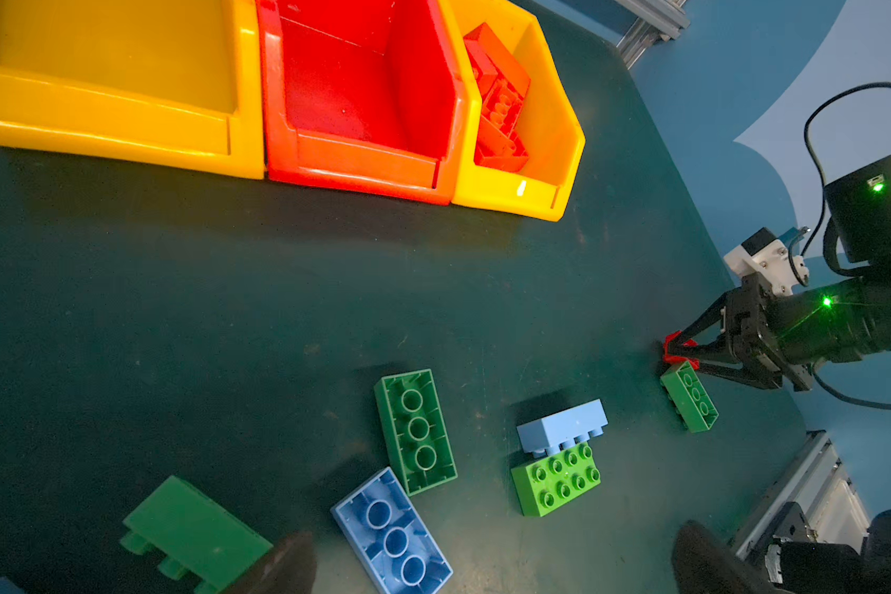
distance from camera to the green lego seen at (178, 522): 14cm
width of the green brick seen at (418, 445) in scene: 3cm
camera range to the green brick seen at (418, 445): 21cm
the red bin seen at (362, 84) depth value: 30cm
